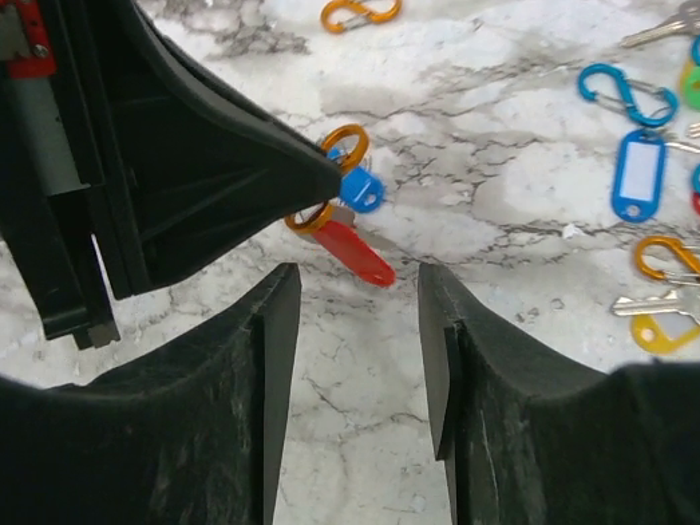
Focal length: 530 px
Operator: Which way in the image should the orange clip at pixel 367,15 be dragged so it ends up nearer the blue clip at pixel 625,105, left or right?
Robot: right
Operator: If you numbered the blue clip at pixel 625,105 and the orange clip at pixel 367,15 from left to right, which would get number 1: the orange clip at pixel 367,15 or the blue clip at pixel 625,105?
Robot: the orange clip
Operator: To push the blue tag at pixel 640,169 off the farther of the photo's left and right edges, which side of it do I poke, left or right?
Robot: right
